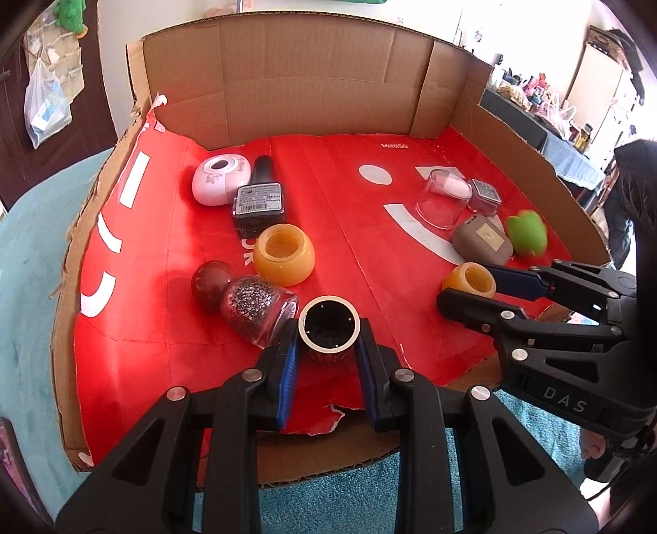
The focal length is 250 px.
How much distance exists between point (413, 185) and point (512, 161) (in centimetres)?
13.1

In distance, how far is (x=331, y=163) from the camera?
0.722ft

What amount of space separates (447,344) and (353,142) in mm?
219

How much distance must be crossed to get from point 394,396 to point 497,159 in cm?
28.7

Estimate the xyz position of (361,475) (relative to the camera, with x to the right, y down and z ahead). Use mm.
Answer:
(17, 104, 90)

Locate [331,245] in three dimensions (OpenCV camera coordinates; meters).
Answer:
(0.004, -0.011, 0.162)

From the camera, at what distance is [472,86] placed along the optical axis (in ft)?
0.718

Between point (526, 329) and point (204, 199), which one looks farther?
point (204, 199)

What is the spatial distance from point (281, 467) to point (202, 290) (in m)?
0.086

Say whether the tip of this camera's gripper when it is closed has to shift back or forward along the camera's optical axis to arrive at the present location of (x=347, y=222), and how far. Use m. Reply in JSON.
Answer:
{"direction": "forward", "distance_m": 0.046}

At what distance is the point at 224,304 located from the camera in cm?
10.8

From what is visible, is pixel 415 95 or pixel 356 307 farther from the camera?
pixel 415 95

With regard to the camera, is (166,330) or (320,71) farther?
(320,71)

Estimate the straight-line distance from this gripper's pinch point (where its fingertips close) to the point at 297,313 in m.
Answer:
0.017

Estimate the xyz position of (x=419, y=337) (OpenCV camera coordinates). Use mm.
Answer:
(52, 42, 131)

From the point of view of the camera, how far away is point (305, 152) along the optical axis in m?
0.223

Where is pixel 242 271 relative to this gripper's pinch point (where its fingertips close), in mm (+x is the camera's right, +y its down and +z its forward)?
(-50, -30, 15)

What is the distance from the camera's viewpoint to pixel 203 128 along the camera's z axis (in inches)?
7.86

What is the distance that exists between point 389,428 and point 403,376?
1.8 centimetres

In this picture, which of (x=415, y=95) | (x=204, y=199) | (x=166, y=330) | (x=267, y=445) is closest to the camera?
(x=267, y=445)

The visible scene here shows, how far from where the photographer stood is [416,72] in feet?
0.688

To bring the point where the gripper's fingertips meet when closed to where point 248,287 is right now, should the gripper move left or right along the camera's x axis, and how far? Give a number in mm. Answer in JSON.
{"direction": "left", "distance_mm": 35}

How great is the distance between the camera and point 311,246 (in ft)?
0.478

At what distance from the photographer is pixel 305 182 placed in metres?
0.197

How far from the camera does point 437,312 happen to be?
0.471ft

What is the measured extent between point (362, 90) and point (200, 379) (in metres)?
0.281

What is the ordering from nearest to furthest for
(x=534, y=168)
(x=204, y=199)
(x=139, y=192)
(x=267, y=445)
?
(x=267, y=445) < (x=139, y=192) < (x=204, y=199) < (x=534, y=168)
